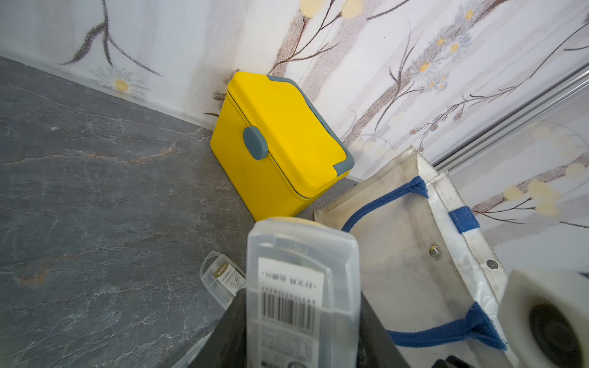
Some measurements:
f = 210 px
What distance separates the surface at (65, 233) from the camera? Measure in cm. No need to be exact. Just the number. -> 22
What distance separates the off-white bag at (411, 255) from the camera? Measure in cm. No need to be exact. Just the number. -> 24
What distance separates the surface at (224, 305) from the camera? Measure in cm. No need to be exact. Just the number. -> 26
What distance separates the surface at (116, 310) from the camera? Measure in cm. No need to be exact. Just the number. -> 21
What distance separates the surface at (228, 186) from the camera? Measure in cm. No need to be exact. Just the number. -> 37
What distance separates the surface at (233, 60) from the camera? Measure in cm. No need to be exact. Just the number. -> 37
